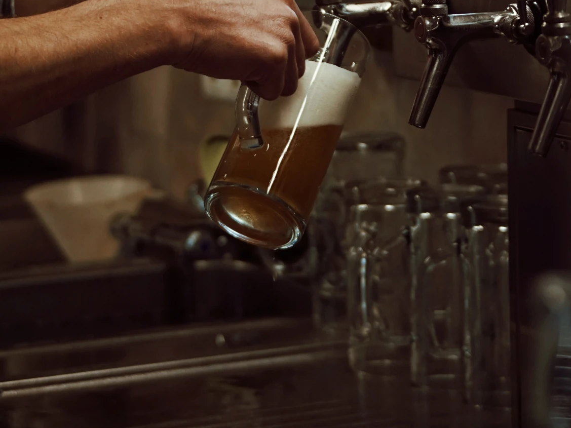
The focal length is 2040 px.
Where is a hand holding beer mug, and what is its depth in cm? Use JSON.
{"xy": [287, 145], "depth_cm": 160.1}
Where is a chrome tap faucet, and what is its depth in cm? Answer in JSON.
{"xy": [558, 18], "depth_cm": 155.7}
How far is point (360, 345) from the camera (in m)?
1.982
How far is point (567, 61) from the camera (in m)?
1.543
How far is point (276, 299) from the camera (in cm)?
230.6
